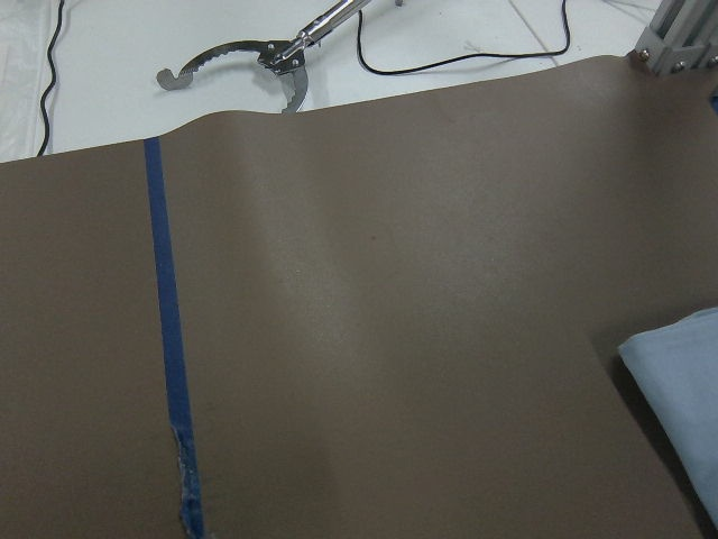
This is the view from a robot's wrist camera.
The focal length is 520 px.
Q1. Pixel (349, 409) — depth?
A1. In camera coordinates, pixel (349, 409) has a depth of 25.6 centimetres.

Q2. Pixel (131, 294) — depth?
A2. In camera coordinates, pixel (131, 294) has a depth of 28.6 centimetres.

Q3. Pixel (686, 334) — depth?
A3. In camera coordinates, pixel (686, 334) has a depth of 27.6 centimetres.

